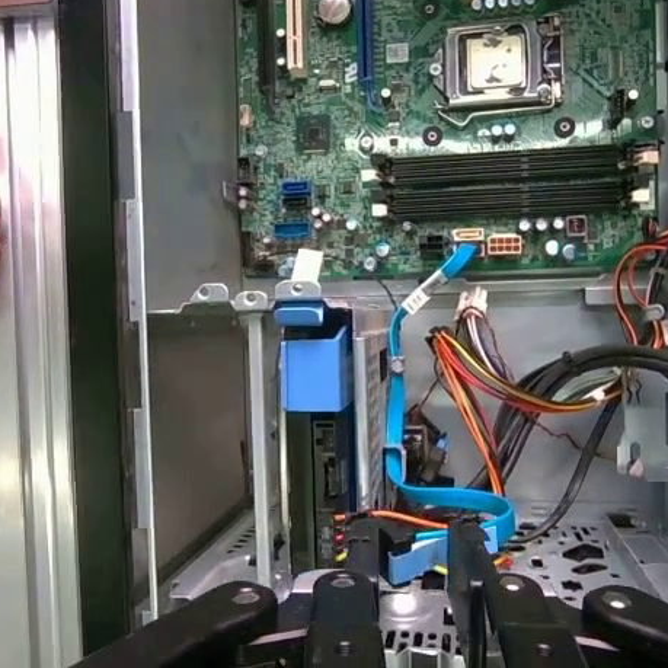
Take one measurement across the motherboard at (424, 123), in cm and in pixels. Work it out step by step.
Actual size ≈ 24.7 cm
Opposite edges: (239, 123), (657, 123)
Size in pixels = 657 − 239 = 418 px
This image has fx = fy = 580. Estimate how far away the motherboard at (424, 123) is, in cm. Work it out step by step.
Depth = focal length × actual size / size in pixels = 580 × 24.7 / 418 = 34.3 cm
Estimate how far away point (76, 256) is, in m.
0.21
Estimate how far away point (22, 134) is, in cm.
41.0
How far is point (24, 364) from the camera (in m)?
0.41
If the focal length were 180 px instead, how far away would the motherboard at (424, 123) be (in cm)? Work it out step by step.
Depth = focal length × actual size / size in pixels = 180 × 24.7 / 418 = 10.6 cm
